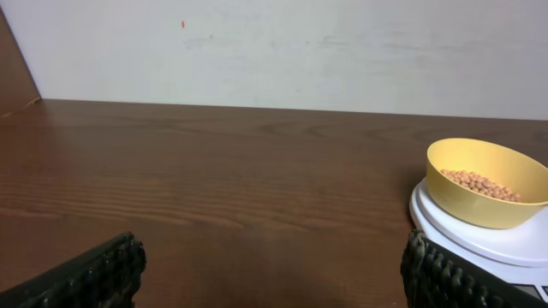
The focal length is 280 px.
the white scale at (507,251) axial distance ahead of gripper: 12.0 centimeters
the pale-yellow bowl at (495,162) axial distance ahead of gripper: 22.1 centimeters
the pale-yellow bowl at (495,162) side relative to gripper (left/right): right
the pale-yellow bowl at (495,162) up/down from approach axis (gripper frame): down by 8.0 centimeters
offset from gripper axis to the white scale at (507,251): right by 21.6 centimeters; down by 12.2 centimeters
